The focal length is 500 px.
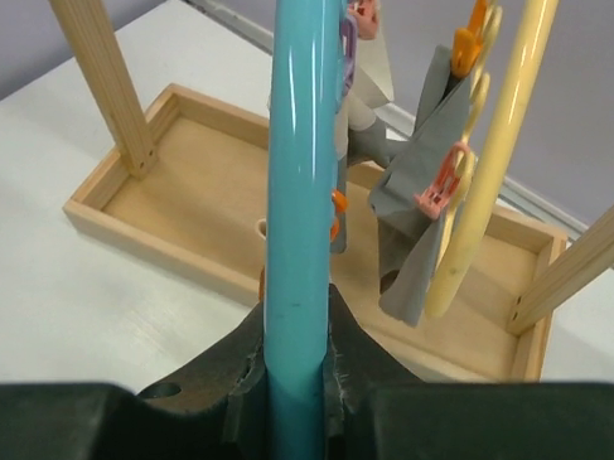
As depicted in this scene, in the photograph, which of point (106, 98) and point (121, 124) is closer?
point (106, 98)

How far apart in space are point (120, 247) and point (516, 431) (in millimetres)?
633

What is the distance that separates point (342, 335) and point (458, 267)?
0.403 feet

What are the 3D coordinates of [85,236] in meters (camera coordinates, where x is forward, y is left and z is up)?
(0.631, 0.279, -0.008)

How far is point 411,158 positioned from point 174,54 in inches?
21.53

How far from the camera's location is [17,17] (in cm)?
71.1

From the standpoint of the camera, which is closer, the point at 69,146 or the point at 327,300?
the point at 327,300

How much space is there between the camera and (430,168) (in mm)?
412

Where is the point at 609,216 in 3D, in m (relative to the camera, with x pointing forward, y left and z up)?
(0.412, -0.257, 0.012)

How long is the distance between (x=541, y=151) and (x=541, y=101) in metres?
0.079

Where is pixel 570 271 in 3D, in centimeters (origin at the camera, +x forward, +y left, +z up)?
(45.7, -24.7, -3.9)

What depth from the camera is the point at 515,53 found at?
177 mm

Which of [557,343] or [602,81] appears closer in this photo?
[602,81]

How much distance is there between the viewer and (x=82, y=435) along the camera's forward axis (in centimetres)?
3.3

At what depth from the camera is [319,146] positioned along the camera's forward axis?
0.086 metres

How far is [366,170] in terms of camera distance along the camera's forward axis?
2.154 ft

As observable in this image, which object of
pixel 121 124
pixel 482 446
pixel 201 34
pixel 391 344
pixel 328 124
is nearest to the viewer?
pixel 482 446

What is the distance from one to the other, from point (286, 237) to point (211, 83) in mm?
748

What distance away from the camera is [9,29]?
0.714m

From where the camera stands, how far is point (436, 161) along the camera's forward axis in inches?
16.12

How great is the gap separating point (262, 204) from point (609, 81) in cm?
43.4

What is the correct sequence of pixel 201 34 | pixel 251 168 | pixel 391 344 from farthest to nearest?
pixel 201 34
pixel 251 168
pixel 391 344

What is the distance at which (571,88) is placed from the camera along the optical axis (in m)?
0.569
